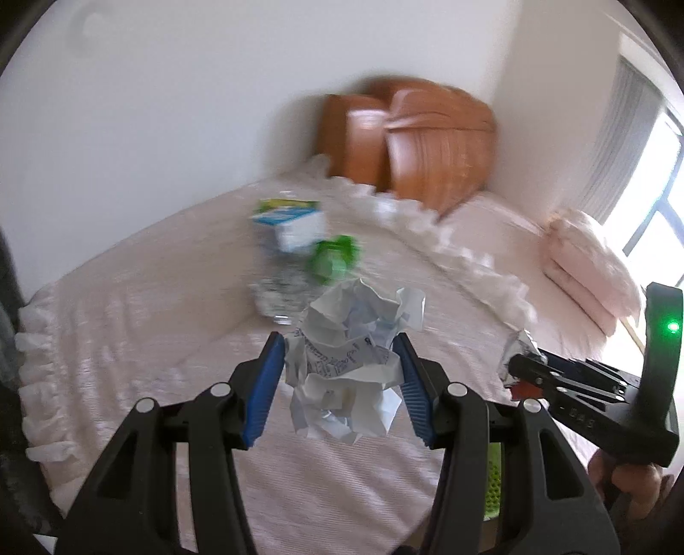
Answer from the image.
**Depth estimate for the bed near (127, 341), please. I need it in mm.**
239 millimetres.

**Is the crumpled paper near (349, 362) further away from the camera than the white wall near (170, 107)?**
Nope.

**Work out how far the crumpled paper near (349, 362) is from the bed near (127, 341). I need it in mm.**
290 millimetres.

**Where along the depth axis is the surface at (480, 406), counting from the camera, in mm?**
64 millimetres.

